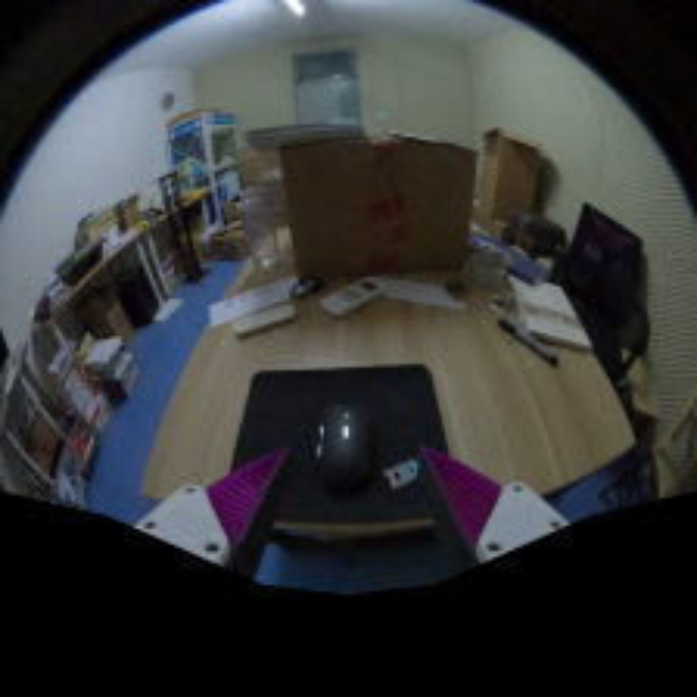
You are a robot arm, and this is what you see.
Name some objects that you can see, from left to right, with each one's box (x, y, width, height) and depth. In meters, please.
- white paper sheet: [208, 277, 91, 50], 0.563 m
- cardboard box: [212, 224, 37, 37], 2.328 m
- black mouse pad: [233, 364, 215, 159], 0.344 m
- white remote control: [233, 305, 63, 31], 0.487 m
- clear plastic bottle: [236, 187, 44, 84], 0.545 m
- cardboard box: [236, 146, 44, 44], 2.418 m
- cardboard box: [280, 137, 196, 143], 0.490 m
- black computer mouse: [317, 405, 56, 87], 0.261 m
- white remote control: [320, 280, 63, 37], 0.514 m
- white paper sheet: [377, 277, 90, 34], 0.537 m
- cardboard box: [473, 202, 34, 38], 1.793 m
- cardboard box: [479, 128, 62, 93], 1.365 m
- black marker pen: [498, 317, 59, 50], 0.424 m
- open notebook: [510, 277, 81, 75], 0.454 m

